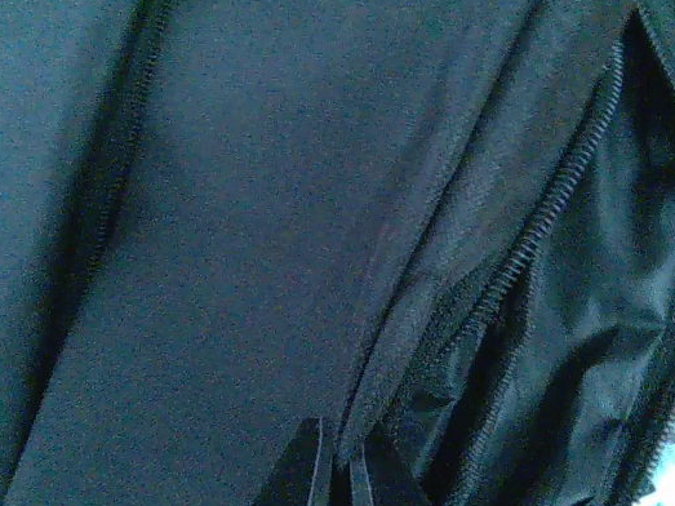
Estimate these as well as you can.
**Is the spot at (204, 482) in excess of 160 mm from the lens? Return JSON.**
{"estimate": false}

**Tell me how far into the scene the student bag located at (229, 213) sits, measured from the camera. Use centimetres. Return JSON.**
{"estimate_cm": 12}

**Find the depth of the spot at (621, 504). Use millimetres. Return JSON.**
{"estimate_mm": 107}

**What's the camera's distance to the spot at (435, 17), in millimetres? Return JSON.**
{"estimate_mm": 117}

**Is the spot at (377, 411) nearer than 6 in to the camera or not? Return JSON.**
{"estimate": true}

